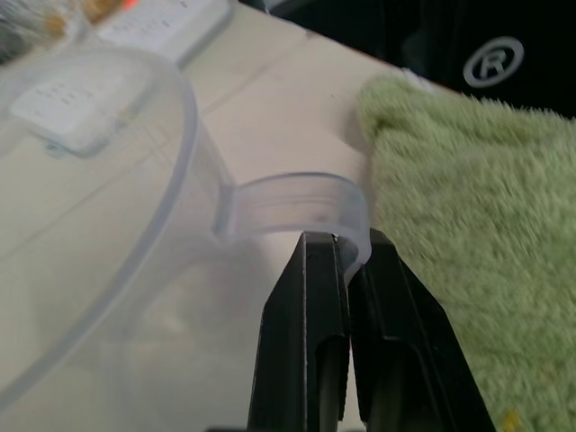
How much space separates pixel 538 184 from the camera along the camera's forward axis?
0.098 m

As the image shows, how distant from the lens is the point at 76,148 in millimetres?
252

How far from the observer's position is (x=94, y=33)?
1.049 feet

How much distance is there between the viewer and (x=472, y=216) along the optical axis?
10.6 centimetres

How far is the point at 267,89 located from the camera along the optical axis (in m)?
0.252

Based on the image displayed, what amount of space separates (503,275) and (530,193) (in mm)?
25

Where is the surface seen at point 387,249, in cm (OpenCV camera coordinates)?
(2.1, 0.7, 7.4)

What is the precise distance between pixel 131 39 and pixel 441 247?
30.1cm

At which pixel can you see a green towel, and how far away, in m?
(468, 180), 0.112 m

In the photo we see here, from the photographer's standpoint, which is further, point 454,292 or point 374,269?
point 454,292

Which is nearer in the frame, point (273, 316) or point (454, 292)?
point (273, 316)

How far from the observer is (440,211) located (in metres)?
0.115

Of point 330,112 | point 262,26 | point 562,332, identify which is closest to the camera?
point 562,332

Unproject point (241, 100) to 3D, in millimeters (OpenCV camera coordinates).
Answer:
(-31, -80, 251)

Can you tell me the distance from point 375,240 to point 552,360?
57 millimetres

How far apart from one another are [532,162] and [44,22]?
463 mm

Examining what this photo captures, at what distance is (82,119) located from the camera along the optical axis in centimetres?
25.1

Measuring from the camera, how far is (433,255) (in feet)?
0.358
